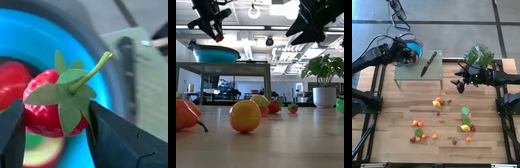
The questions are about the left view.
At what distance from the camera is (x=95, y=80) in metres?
0.202

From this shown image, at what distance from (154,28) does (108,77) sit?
6.024ft

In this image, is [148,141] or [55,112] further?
[55,112]

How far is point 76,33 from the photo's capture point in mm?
203

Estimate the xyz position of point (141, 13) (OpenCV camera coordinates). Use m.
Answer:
(0.464, -0.581, 1.931)

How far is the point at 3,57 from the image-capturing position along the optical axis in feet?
0.746

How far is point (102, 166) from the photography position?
0.287 feet

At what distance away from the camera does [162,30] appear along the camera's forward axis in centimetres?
57.9

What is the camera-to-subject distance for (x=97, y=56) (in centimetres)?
19.8

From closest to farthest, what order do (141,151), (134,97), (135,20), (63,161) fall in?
1. (141,151)
2. (63,161)
3. (134,97)
4. (135,20)

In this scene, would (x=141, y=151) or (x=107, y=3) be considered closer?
(x=141, y=151)

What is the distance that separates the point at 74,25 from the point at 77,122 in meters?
0.127

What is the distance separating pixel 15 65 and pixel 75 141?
3.86 inches

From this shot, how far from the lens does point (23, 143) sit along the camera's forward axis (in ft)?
0.293

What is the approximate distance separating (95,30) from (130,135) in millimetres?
140

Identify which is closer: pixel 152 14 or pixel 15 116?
pixel 15 116

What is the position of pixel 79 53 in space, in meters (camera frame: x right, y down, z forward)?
(-0.005, -0.028, 0.208)

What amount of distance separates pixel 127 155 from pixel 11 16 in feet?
0.584

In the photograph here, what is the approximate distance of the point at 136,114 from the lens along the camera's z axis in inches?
10.55

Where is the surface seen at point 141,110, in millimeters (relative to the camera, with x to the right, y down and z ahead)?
(64, 30, 275)

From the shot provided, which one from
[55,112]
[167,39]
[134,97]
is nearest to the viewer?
[55,112]

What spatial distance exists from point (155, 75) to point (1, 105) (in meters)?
0.198

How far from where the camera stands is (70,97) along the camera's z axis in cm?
9.7
